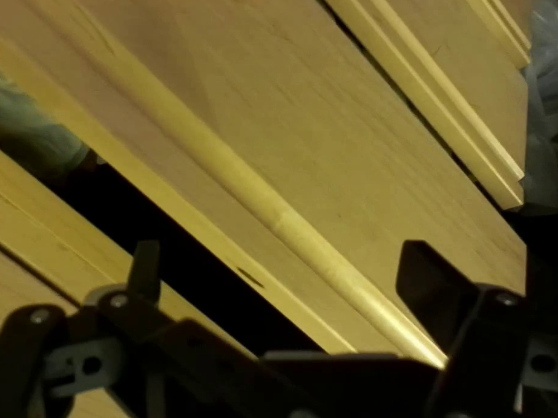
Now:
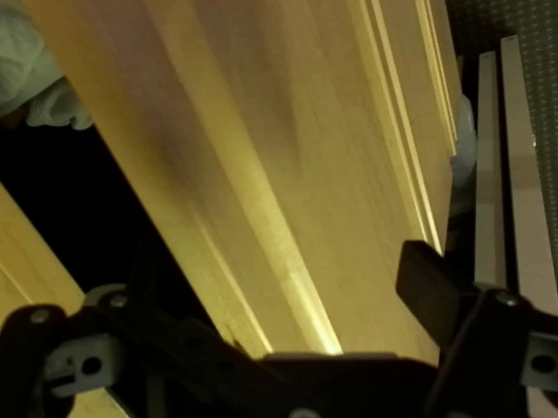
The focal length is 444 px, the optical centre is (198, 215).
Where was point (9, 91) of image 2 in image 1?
[75, 145]
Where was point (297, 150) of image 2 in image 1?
[266, 120]
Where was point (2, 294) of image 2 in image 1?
[84, 272]
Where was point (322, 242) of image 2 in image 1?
[313, 184]
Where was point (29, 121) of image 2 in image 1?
[98, 162]
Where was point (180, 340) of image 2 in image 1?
on the gripper
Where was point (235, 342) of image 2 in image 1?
[239, 268]
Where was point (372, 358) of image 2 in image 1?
on the gripper
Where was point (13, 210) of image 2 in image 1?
[79, 219]
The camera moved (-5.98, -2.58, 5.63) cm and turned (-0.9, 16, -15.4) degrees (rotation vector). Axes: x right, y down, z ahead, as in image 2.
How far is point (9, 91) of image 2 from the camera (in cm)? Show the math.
Match in image 1: (75, 145)
Lens distortion: small
With the camera's turn undone = (75, 145) rotated by (0.9, -16, 15.4) degrees = (-44, 77)
Disparity in x = -44 - 9 = -53 px
Pixels from centre = -44 - 198 = -242 px
Depth = (focal length * move right - pixels from centre * move ahead) / disparity = (444 * (-5.98) - (-242) * 5.63) / (-53) = (-2655.12 - (-1362.46)) / (-53) = -1292.66 / (-53) = 24.4 cm
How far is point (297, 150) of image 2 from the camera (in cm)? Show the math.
Match in image 1: (266, 120)
Lens distortion: small
With the camera's turn undone = (266, 120) rotated by (0.9, -16, 15.4) degrees = (166, 119)
Disparity in x = 166 - 297 = -131 px
Pixels from centre = 166 - 198 = -32 px
Depth = (focal length * move right - pixels from centre * move ahead) / disparity = (444 * (-5.98) - (-32) * 5.63) / (-131) = (-2655.12 - (-180.16)) / (-131) = -2474.96 / (-131) = 18.9 cm
